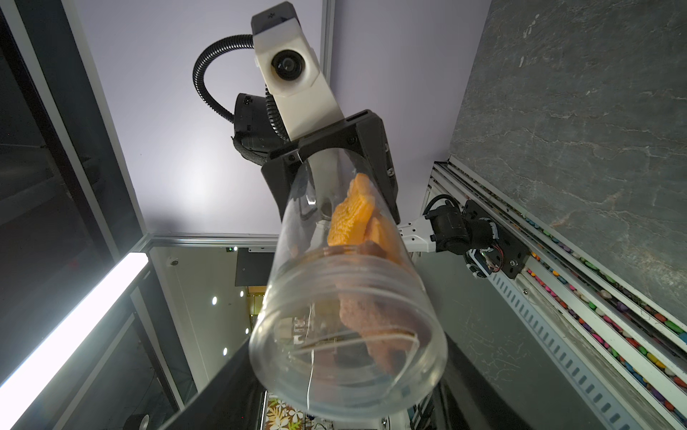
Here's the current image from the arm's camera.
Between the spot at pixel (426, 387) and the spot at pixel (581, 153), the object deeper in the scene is the spot at pixel (581, 153).
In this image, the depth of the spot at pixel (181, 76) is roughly 23 inches.
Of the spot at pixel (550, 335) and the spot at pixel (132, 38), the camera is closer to the spot at pixel (550, 335).
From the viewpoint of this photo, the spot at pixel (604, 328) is 13 inches away.
